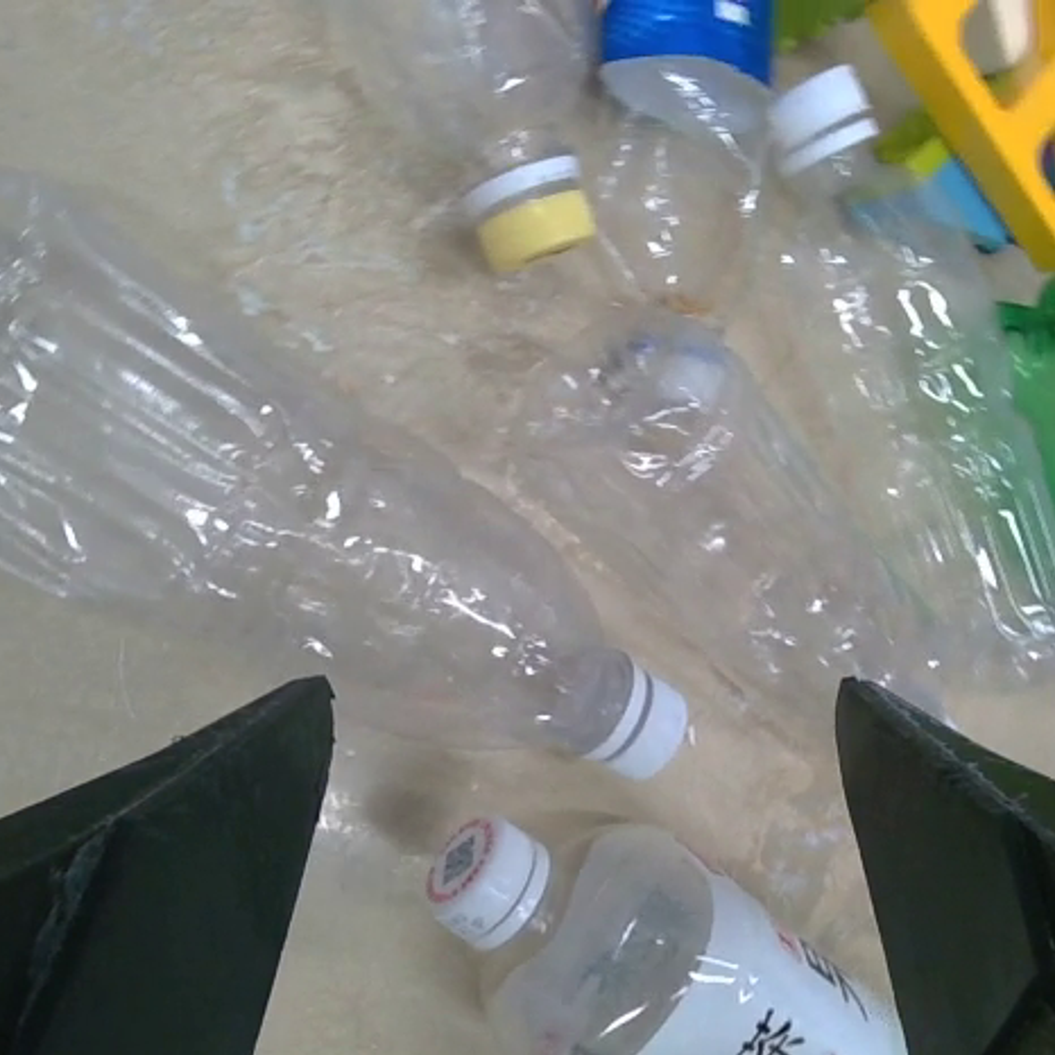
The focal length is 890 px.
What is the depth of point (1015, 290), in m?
0.368
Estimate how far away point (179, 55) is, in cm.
21.7
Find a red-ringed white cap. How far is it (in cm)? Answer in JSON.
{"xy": [487, 879], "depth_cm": 21.5}
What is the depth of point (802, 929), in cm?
33.2
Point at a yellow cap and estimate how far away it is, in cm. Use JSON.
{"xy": [528, 216], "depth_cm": 21.8}
